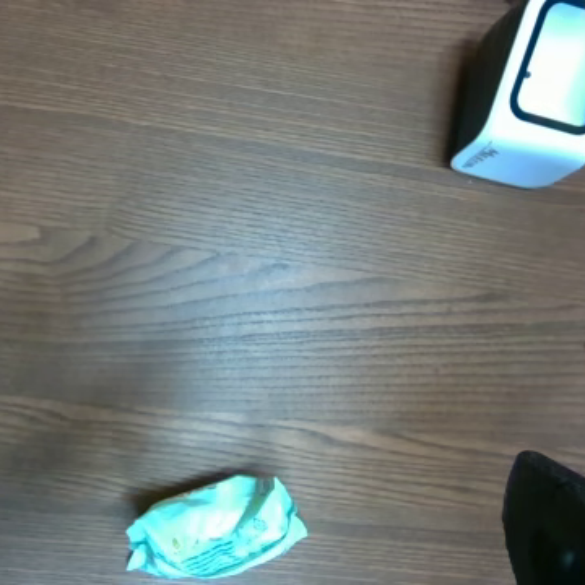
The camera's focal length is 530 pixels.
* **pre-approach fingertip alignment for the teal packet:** left by 0.3 centimeters; down by 22.1 centimeters
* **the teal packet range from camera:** 34.8 centimeters
